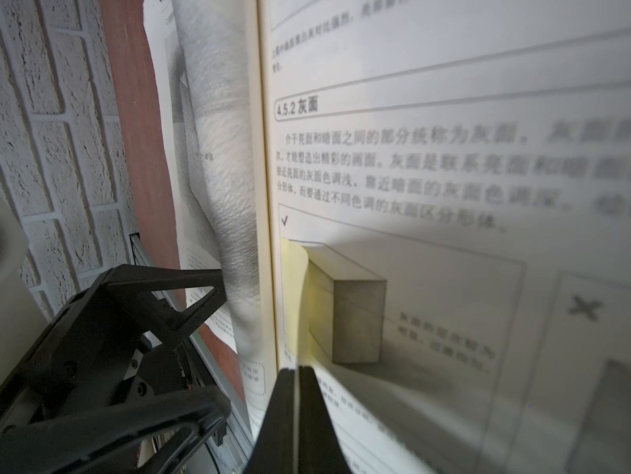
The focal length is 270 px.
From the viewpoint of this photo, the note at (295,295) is 0.118 m away.
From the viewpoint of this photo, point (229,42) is 0.094 m away.
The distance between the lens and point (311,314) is 0.110 m.
